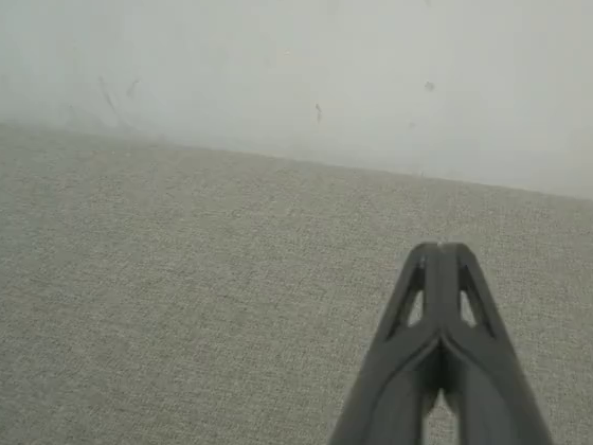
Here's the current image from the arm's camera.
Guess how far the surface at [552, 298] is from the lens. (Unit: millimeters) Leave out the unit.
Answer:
314
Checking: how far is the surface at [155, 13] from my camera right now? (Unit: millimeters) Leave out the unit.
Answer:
610
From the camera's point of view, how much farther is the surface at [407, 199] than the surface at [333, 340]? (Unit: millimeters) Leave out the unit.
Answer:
126
